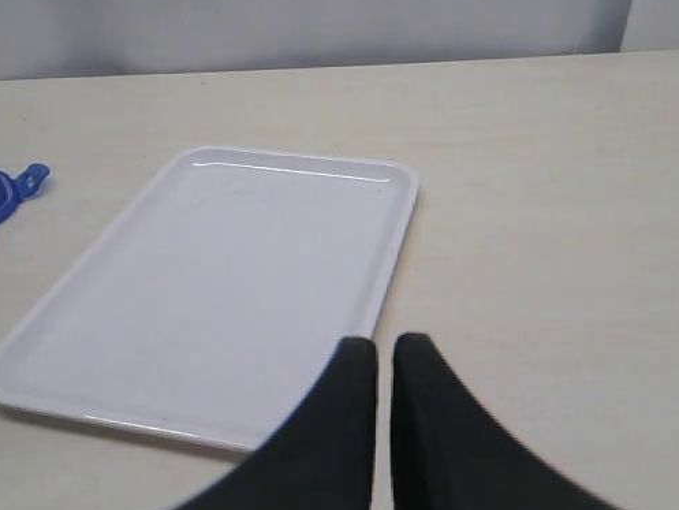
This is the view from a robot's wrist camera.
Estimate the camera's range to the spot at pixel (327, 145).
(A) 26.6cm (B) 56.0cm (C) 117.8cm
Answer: B
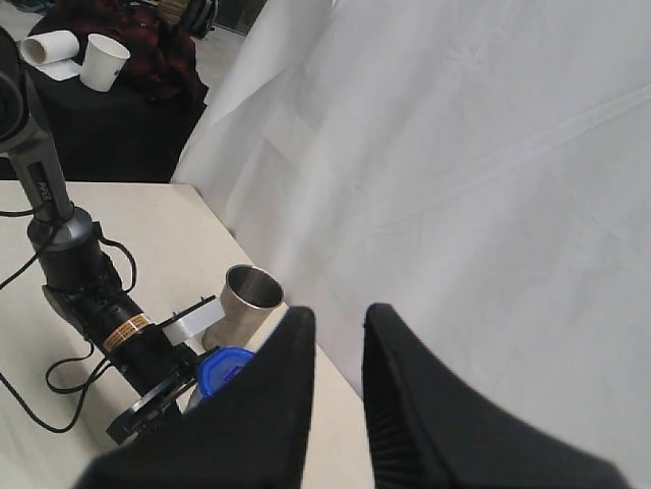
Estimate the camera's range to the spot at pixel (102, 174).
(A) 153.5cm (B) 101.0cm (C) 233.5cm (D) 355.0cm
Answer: B
